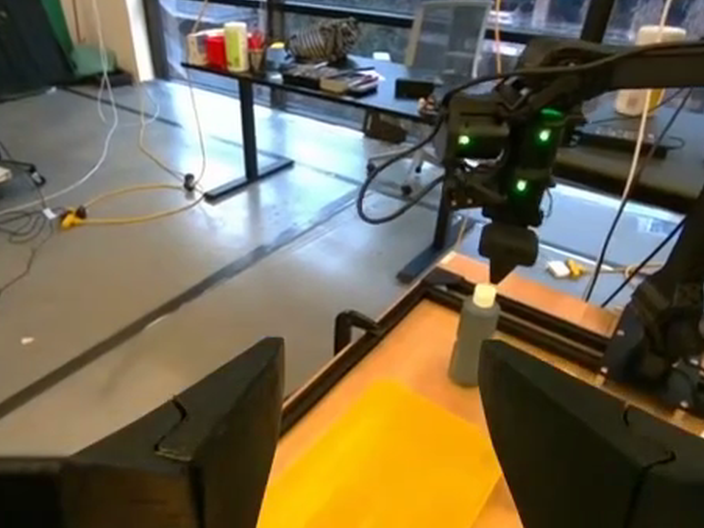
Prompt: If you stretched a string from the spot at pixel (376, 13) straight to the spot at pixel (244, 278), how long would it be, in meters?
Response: 2.43 metres

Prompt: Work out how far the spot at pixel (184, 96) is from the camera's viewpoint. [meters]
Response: 4.70 metres

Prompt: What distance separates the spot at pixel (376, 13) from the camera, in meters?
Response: 3.74 metres

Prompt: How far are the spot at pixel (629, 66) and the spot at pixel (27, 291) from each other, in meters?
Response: 2.45 metres

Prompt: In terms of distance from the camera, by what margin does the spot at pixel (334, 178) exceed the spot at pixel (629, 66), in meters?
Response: 2.92 metres

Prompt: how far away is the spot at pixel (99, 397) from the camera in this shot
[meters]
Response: 1.74 metres

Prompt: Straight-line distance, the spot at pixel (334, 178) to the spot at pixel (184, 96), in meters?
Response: 2.18 metres

